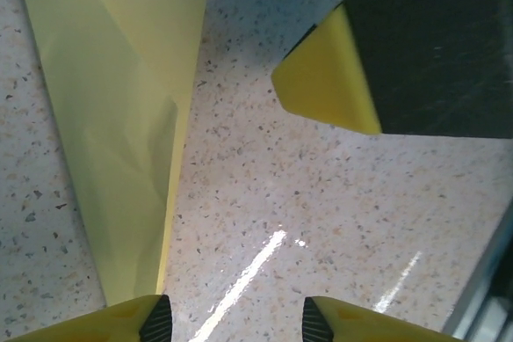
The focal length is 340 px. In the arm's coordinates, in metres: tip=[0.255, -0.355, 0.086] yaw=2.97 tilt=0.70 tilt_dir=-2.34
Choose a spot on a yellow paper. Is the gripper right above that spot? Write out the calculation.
Yellow paper: at (118, 38)
Spot straight below the gripper: (170, 273)
Error right in the picture: about -0.028 m
Error up in the picture: about 0.107 m
Picture right, in the arm's axes = (cos(yaw), sin(yaw)) = (cos(2.97), sin(2.97)) = (-0.985, 0.171)
Picture up, in the arm's axes = (-sin(yaw), cos(yaw)) = (-0.171, -0.985)
Move = error right * picture right + error up * picture up = -0.028 * (-0.985, 0.171) + 0.107 * (-0.171, -0.985) = (0.009, -0.110) m
New position = tip + move = (0.255, -0.355) + (0.009, -0.110) = (0.264, -0.465) m
Distance to move = sqrt(0.009^2 + (-0.110)^2) = 0.110 m
Lined up (within 0.02 m)? 0.110 >= 0.02, so no
